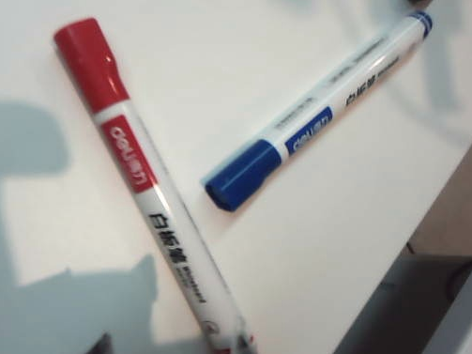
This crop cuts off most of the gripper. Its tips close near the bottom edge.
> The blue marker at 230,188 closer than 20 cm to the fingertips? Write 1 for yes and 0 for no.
1
